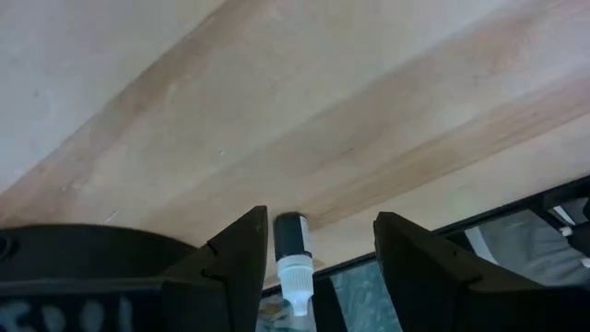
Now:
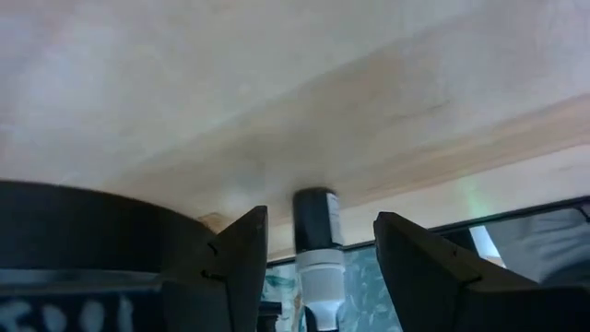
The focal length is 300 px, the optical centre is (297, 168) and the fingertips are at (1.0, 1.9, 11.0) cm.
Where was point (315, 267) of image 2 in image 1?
[292, 267]
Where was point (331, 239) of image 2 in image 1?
[303, 248]
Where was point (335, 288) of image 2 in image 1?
[306, 282]
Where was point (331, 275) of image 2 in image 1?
[303, 272]
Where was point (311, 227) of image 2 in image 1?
[287, 239]
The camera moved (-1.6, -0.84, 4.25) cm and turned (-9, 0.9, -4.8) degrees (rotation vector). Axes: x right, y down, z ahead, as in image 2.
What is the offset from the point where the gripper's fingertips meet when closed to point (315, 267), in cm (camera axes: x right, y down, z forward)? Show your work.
In image 1: (292, 267)
Lens distortion: small
Corrected for the turn = (292, 267) rotated by (9, -0.9, 4.8) degrees = (282, 216)
Shift in y = 216 - 267 = -51 px
Pixels from centre = 216 - 168 = 48 px
Depth = (focal length * move down - pixels from centre * move ahead) / shift = (300 * (-0.84) - 48 * 4.25) / (-51) = (-252 - 204) / (-51) = -456 / (-51) = 8.9 cm
Right of the camera = (x - centre x) * depth / focal length = (315 - 297) * 8.9 / 300 = 0.5 cm
Down from the camera = (y - centre y) * depth / focal length = (267 - 168) * 8.9 / 300 = 2.9 cm
Offset = (right, down, depth) - fingertips = (0.5, 2.9, 8.9) - (1.0, 1.9, 11.0) = (-0.5, 1.0, -2.1) cm
Between the fingers? yes
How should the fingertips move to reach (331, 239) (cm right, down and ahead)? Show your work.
In image 1: (303, 248)
Lens distortion: small
Corrected for the turn = (303, 248) rotated by (9, -0.9, 4.8) degrees = (294, 199)
Shift in y = 199 - 239 = -40 px
Pixels from centre = 199 - 168 = 31 px
Depth = (focal length * move down - pixels from centre * move ahead) / shift = (300 * (-0.84) - 31 * 4.25) / (-40) = (-252 - 131.75) / (-40) = -383.75 / (-40) = 9.6 cm
Right of the camera = (x - centre x) * depth / focal length = (331 - 297) * 9.6 / 300 = 1.1 cm
Down from the camera = (y - centre y) * depth / focal length = (239 - 168) * 9.6 / 300 = 2.3 cm
Offset = (right, down, depth) - fingertips = (1.1, 2.3, 9.6) - (1.0, 1.9, 11.0) = (0.1, 0.4, -1.4) cm
Between the fingers? yes
